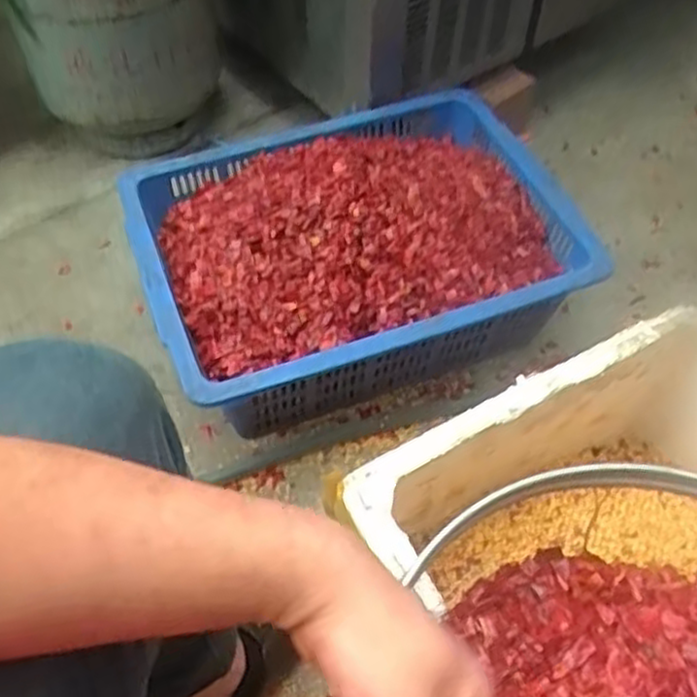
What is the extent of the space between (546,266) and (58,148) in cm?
85.1

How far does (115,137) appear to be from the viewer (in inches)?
48.28

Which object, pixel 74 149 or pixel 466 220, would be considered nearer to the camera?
pixel 466 220

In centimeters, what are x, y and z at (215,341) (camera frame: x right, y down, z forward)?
(-15.8, -0.9, 88.8)

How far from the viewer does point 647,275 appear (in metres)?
1.131

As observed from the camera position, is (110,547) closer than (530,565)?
Yes

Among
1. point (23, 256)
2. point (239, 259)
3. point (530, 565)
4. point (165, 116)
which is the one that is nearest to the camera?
point (530, 565)

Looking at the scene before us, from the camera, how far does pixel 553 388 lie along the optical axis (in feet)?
2.260

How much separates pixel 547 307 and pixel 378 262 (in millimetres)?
242

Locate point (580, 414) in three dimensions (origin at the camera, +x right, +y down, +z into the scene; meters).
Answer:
(0.237, 0.068, 0.761)

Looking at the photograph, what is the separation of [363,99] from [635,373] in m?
0.624

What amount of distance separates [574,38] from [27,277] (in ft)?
3.162

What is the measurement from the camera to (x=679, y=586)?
1.812ft

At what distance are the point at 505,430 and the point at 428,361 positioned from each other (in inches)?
11.10

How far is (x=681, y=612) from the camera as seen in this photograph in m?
0.538

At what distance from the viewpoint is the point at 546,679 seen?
500 millimetres

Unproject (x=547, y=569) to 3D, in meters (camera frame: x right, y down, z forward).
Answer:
(0.150, 0.166, 0.559)

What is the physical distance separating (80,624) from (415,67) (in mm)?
1009

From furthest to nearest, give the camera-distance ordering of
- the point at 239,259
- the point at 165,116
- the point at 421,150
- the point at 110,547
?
1. the point at 165,116
2. the point at 421,150
3. the point at 239,259
4. the point at 110,547

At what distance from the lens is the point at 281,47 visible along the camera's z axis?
1227 mm

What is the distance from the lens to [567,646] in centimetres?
51.7

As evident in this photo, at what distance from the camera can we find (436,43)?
1.118 m
